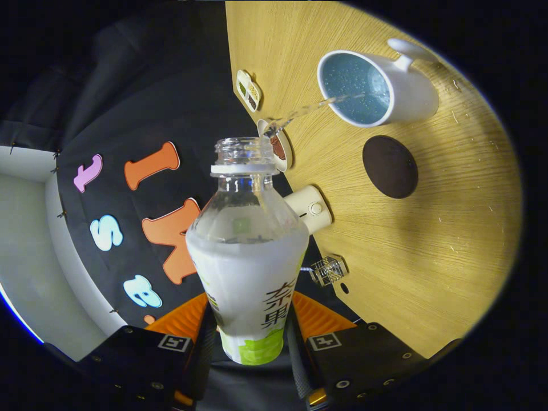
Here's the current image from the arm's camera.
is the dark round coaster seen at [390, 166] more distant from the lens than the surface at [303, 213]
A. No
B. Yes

A

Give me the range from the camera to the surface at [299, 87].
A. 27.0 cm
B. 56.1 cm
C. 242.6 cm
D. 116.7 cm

A

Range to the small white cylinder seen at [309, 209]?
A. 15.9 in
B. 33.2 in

A

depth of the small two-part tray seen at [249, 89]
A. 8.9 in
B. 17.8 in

B

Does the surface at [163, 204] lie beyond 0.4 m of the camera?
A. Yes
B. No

A

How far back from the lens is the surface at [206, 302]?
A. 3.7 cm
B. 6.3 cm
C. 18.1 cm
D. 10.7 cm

D

